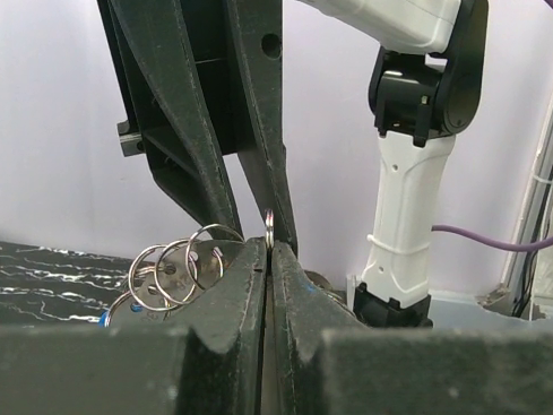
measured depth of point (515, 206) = 78.3cm.
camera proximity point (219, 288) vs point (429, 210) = Point (219, 288).
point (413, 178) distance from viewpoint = 45.1cm.
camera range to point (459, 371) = 3.2cm.
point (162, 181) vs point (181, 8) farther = Point (162, 181).
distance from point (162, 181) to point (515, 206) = 75.2cm.
